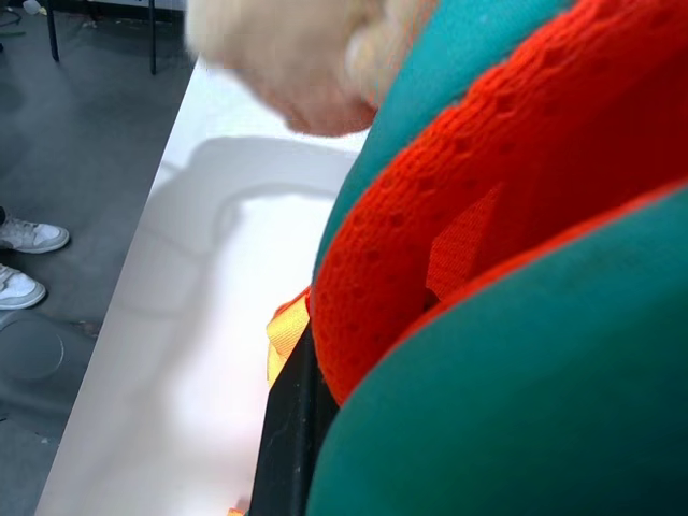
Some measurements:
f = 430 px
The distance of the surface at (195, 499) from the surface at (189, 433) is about 3.1 cm.
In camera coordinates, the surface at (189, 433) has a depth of 22.0 cm.
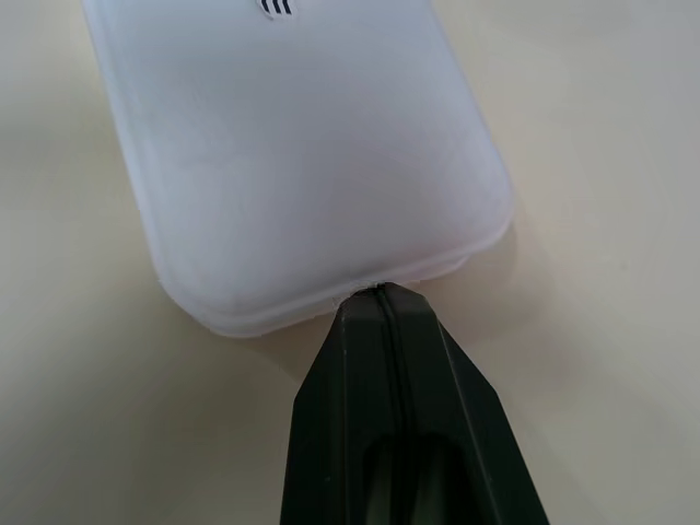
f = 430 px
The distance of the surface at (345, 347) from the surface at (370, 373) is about 0.6 cm.
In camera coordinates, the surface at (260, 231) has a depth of 8.5 cm.
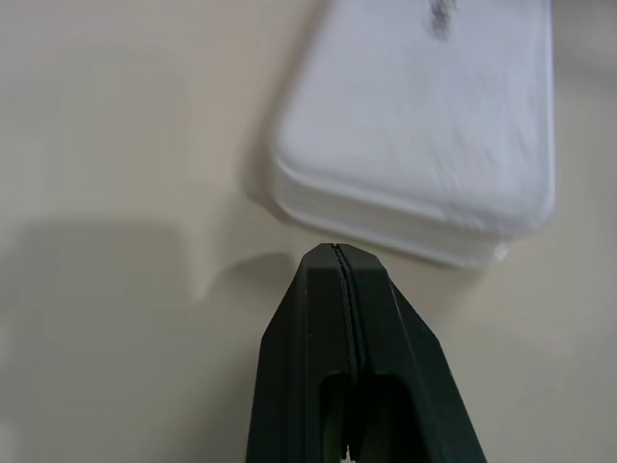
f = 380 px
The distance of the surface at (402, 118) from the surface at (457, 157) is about 1.8 cm.
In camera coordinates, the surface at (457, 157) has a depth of 9.9 cm.
